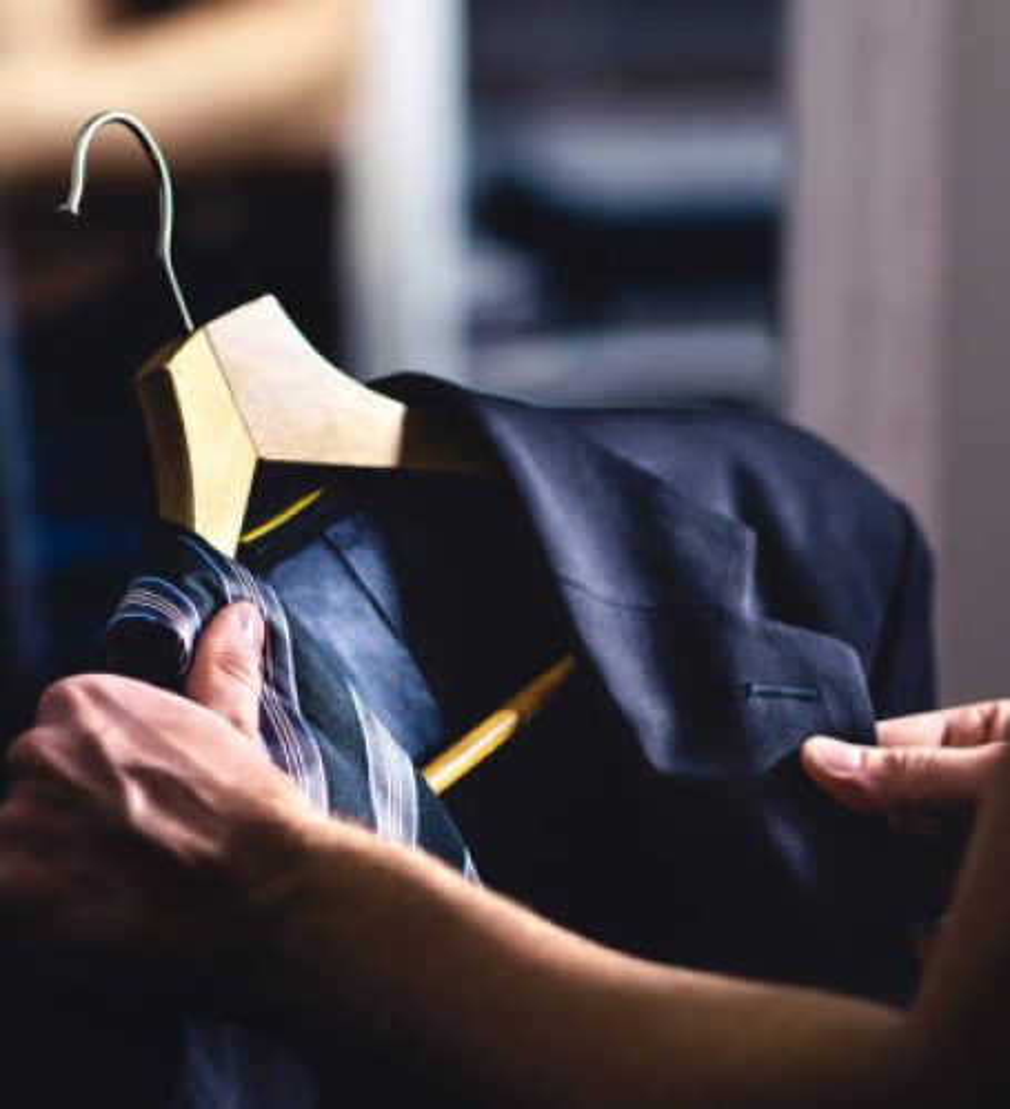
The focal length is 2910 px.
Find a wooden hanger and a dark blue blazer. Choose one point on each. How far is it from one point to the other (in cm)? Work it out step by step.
Wooden hanger: pixel (283, 418), depth ≈ 109.1 cm
Dark blue blazer: pixel (704, 693), depth ≈ 110.7 cm
Difference across the image ≈ 19.0 cm
Depth difference = 110.7 − 109.1 = 1.6 cm
Straight-line distance = √(difference across the image² + depth difference²) = √(19.0² + 1.6²) = 19.1 cm
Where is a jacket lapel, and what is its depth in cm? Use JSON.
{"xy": [664, 604], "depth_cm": 112.2}
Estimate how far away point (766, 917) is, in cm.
108.1
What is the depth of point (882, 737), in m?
1.126
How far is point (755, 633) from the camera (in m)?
1.119
